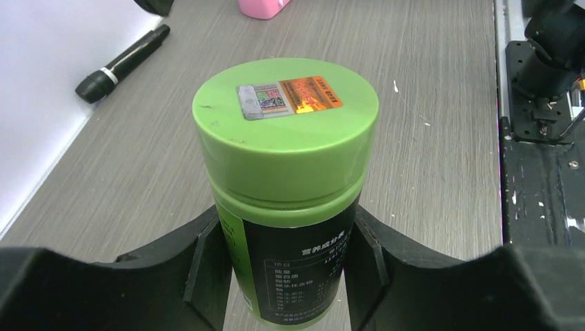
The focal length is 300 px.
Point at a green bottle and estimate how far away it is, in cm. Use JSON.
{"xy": [285, 110], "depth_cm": 7.3}
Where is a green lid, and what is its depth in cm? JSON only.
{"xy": [285, 155], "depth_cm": 6.2}
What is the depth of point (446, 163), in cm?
41.5
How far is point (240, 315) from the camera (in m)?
0.359
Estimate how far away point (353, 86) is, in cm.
8.2
